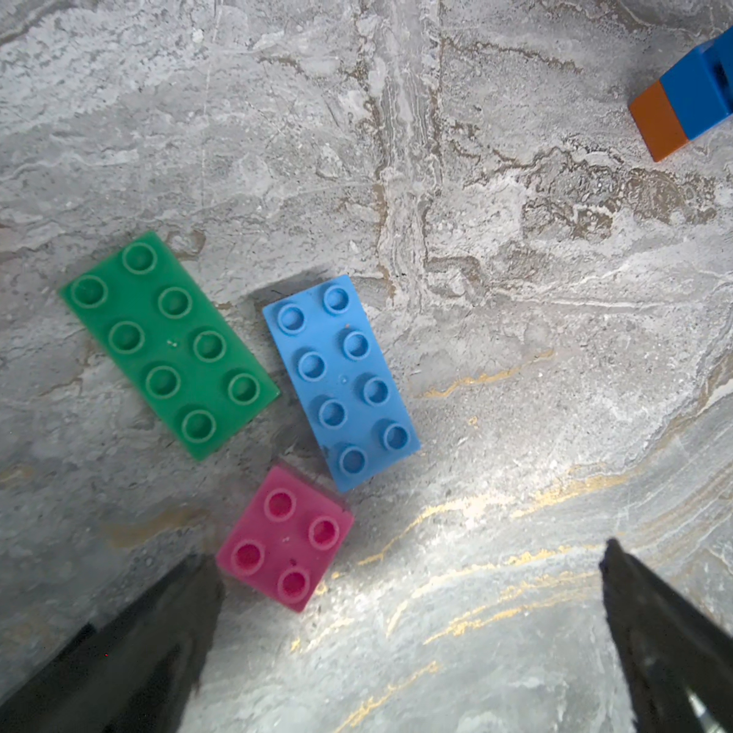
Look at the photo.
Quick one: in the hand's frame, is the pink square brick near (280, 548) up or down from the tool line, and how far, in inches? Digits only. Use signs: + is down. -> 0.9
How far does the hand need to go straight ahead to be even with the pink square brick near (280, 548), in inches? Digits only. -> 1.0
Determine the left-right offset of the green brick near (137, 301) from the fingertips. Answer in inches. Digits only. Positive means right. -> -3.3
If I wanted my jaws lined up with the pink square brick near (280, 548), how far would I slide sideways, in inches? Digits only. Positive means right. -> -1.6
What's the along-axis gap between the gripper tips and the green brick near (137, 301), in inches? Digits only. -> 2.1
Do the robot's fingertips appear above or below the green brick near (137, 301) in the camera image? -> below
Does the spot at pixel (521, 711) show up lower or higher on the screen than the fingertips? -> lower
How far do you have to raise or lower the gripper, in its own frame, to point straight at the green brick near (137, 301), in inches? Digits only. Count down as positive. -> -1.7
